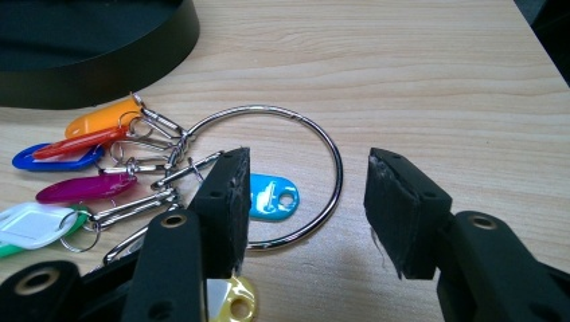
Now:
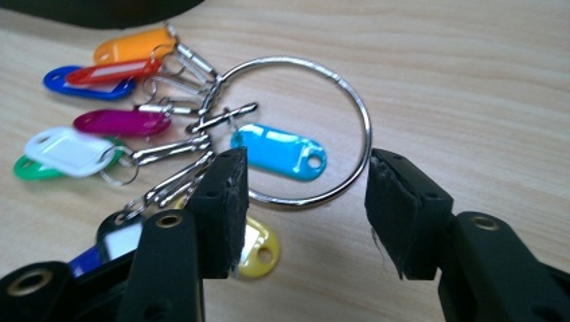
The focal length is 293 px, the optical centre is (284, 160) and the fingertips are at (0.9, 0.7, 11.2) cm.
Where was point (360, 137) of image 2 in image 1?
[331, 168]
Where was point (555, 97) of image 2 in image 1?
[519, 102]
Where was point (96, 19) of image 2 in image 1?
[69, 99]
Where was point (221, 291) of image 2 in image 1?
out of view
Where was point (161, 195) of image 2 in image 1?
[124, 253]
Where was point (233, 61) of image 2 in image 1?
[199, 117]
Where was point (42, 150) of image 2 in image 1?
[2, 228]
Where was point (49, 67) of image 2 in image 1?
[21, 148]
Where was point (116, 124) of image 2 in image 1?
[80, 189]
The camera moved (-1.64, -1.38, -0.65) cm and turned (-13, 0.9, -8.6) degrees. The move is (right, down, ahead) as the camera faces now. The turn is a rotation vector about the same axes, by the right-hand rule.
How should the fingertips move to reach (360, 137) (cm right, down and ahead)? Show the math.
Same point in image 1: (331, 168)
Lens distortion: small
Without the rotation = (331, 168) rotated by (13, -0.9, 8.6) degrees = (330, 108)
Parallax in x = 330 - 360 = -30 px
Pixels from centre = 330 - 284 = 46 px
Depth = (focal length * move right - pixels from centre * move ahead) / parallax = (293 * (-1.64) - 46 * (-0.65)) / (-30) = (-480.52 - (-29.9)) / (-30) = -450.62 / (-30) = 15.0 cm
Right of the camera = (x - centre x) * depth / focal length = (360 - 284) * 15.0 / 293 = 3.9 cm
Down from the camera = (y - centre y) * depth / focal length = (137 - 160) * 15.0 / 293 = -1.2 cm
From the fingertips = (right, down, depth) - fingertips = (3.9, -1.2, 15.0) - (0.9, 0.7, 11.2) = (3.0, -1.9, 3.8) cm
Is that point where the fingertips would close? no
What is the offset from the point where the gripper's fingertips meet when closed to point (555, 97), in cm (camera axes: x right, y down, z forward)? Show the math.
Same point in image 1: (519, 102)
Lens distortion: small
Without the rotation = (519, 102) rotated by (13, -0.9, 8.6) degrees = (537, 69)
Parallax in y = 69 - 97 = -28 px
Pixels from centre = 69 - 160 = -91 px
Depth = (focal length * move down - pixels from centre * move ahead) / parallax = (293 * (-1.38) - (-91) * (-0.65)) / (-28) = (-404.34 - 59.15) / (-28) = -463.49 / (-28) = 16.6 cm
Right of the camera = (x - centre x) * depth / focal length = (555 - 284) * 16.6 / 293 = 15.4 cm
Down from the camera = (y - centre y) * depth / focal length = (97 - 160) * 16.6 / 293 = -3.6 cm
From the fingertips = (right, down, depth) - fingertips = (15.4, -3.6, 16.6) - (0.9, 0.7, 11.2) = (14.5, -4.3, 5.4) cm
Is that point where the fingertips would close? no
